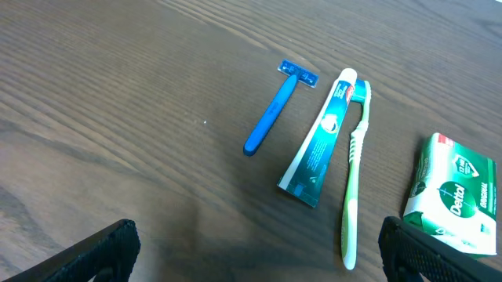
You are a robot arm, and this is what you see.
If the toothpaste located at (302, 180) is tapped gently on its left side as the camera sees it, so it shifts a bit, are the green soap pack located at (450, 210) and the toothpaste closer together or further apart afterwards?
closer together
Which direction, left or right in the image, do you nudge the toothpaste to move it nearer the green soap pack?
right
